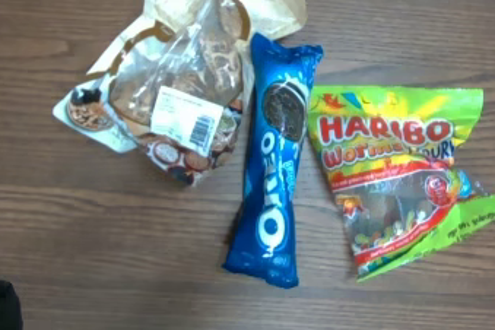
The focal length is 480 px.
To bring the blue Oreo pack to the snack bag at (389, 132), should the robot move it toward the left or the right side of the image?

right

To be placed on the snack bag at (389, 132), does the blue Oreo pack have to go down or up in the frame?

up

